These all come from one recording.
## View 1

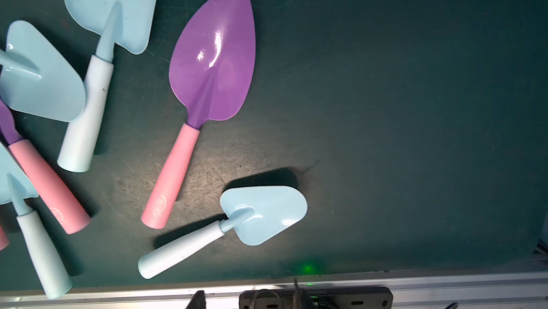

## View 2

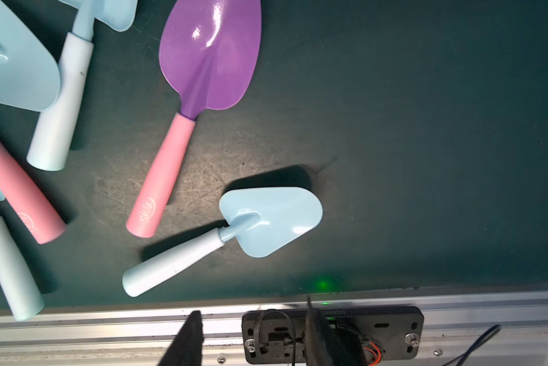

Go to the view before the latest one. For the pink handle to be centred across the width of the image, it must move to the right.
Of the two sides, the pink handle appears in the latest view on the left.
